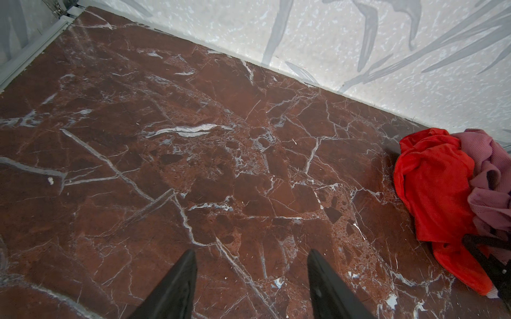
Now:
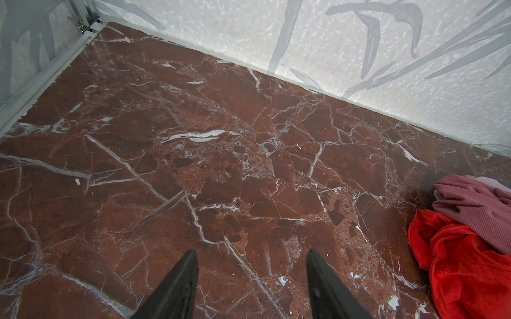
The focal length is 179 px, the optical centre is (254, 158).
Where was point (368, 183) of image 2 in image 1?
[365, 178]
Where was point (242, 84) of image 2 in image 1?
[234, 76]
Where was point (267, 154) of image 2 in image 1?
[262, 149]
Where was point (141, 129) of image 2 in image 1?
[124, 122]
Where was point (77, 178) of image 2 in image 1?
[50, 176]
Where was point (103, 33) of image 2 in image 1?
[82, 18]
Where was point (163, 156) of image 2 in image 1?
[148, 152]
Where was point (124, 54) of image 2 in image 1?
[105, 41]
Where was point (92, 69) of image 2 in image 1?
[68, 57]
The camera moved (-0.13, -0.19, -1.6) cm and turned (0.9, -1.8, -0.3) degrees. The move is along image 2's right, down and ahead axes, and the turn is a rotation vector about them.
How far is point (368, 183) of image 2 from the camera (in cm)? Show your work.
Match in image 1: (365, 178)
Lens distortion: small
With the camera's turn undone = (365, 178) rotated by (-0.9, 1.8, 0.3) degrees = (373, 182)
Parallax in x = 373 - 368 = 5 px, too small to triangulate
Depth: about 34.3 cm
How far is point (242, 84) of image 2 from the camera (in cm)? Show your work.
Match in image 1: (234, 76)
Lens distortion: small
With the camera's turn undone = (234, 76) rotated by (-0.9, 1.8, 0.3) degrees = (240, 80)
Parallax in y = 80 - 84 = -4 px, too small to triangulate
Depth: about 36.5 cm
